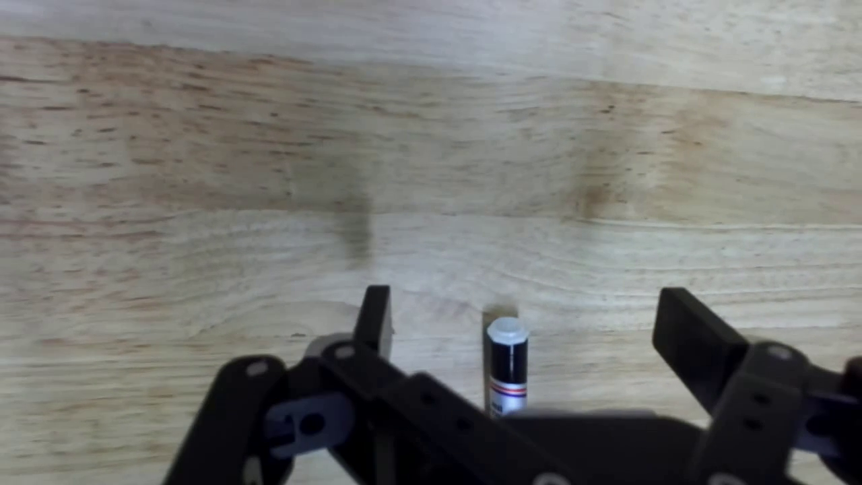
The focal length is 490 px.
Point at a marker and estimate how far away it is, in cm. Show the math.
Location: (507, 332)
Edges: (490, 366), (526, 366)
Span in the image = 526 - 490 = 36 px
Physical span ≈ 1.4 cm
Depth = focal length · physical span / span in the image = 490 · 1.4 / 36 = 19.1 cm
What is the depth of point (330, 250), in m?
0.183
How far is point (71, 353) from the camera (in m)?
0.180
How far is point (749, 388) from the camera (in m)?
0.095
